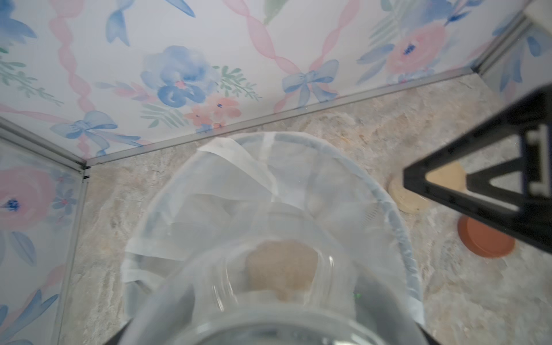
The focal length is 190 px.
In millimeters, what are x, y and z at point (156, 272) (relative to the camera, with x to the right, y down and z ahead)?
(-102, 80, 169)

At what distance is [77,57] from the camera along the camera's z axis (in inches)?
13.78

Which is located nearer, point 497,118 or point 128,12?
point 497,118

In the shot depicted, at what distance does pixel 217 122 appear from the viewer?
0.557 meters

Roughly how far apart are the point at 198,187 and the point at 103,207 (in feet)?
1.537

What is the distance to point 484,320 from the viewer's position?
1.105 ft

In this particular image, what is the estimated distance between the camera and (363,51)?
45.4 centimetres

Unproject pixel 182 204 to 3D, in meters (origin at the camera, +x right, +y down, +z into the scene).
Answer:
(-0.089, 0.027, 0.190)

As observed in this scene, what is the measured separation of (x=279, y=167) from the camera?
223 mm

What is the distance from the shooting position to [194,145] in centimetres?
53.5

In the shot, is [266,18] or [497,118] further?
[266,18]

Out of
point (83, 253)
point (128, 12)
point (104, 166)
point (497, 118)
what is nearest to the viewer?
point (497, 118)

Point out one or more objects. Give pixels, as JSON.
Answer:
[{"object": "open clear glass jar", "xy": [269, 314]}]

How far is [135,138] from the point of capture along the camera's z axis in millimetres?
548

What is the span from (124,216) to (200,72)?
0.376 metres

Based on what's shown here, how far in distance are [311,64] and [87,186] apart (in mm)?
661

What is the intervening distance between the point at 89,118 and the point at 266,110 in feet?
1.421

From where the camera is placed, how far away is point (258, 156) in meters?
0.209
